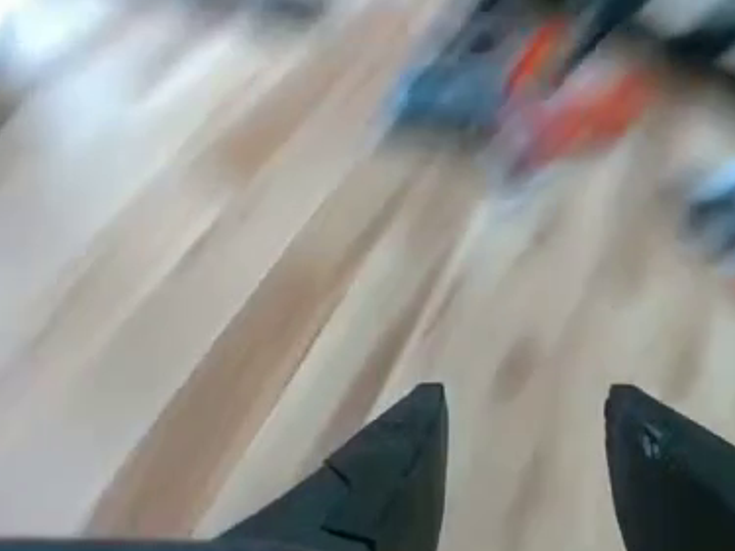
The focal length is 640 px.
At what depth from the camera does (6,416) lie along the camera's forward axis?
0.308 metres

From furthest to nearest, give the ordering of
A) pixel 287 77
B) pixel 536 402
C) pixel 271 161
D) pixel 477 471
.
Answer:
pixel 287 77 → pixel 271 161 → pixel 536 402 → pixel 477 471

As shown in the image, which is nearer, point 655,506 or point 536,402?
point 655,506

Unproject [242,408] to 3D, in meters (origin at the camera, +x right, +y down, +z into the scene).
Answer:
(-0.060, 0.067, 0.327)

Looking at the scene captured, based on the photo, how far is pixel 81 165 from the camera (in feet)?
1.299

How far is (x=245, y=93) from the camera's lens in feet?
1.500

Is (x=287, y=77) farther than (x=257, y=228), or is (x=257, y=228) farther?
(x=287, y=77)

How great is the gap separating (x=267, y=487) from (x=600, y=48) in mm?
501

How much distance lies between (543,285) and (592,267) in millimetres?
45

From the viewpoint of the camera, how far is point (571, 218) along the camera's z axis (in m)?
0.447

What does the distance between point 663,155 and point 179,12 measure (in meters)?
0.393

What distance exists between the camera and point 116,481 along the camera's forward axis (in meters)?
0.298

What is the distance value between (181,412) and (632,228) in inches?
13.07

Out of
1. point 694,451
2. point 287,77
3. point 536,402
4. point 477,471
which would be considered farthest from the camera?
point 287,77

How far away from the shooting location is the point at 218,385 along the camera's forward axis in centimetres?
33.2

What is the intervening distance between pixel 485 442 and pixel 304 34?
1.117 ft

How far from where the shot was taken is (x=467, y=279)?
0.399 m

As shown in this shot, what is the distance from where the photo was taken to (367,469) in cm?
7.3

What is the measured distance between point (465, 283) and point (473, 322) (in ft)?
0.094

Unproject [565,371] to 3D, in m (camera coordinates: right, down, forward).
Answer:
(0.120, 0.058, 0.371)

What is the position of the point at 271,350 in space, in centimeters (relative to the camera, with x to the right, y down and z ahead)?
(-4.9, 4.0, 34.8)

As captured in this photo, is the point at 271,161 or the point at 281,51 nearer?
the point at 271,161

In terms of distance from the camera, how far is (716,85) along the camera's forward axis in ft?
1.933
